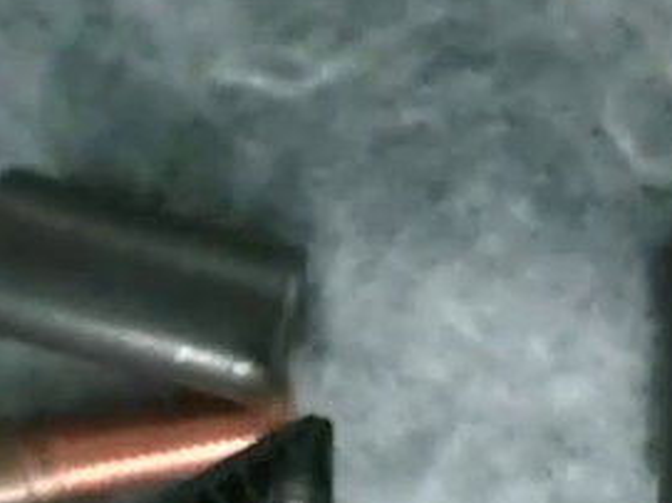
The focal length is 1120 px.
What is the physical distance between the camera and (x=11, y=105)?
12.7 cm

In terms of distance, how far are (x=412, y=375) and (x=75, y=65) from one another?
0.05m

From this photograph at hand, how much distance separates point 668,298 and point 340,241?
3.8 cm

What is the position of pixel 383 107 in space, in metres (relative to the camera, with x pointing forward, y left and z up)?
(0.124, -0.005, 0.016)

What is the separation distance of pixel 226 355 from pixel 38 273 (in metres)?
0.02

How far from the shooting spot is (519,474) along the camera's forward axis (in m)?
0.13

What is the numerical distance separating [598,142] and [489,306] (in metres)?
0.02

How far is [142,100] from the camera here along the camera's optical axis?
0.13 m

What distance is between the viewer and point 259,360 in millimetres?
120

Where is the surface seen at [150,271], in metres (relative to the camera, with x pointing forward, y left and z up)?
(0.119, 0.019, -0.002)

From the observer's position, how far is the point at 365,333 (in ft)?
0.42

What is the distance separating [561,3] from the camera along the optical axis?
0.12 meters

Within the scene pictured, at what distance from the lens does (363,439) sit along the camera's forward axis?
131 mm

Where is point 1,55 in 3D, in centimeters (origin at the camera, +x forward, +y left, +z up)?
(12.6, 3.7, 2.2)

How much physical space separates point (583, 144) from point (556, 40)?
0.47 inches

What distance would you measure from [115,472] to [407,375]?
3.5cm

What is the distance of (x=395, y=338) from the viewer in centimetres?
12.9

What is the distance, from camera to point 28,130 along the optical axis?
12.7 cm
